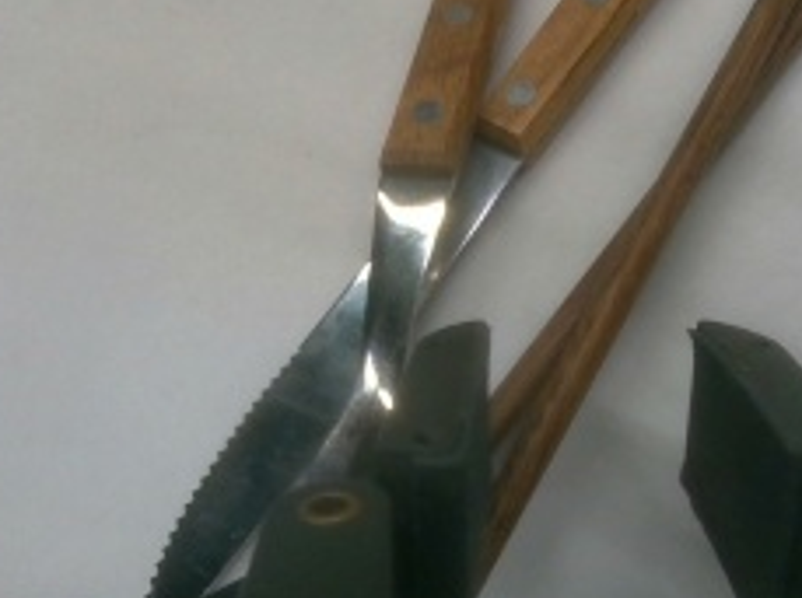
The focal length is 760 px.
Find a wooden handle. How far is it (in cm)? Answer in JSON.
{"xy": [432, 131], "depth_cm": 12.7}
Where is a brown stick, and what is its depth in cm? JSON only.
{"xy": [579, 326], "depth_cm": 13.0}
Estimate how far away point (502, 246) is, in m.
0.143
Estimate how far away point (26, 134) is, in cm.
16.7
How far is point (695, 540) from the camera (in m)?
0.118
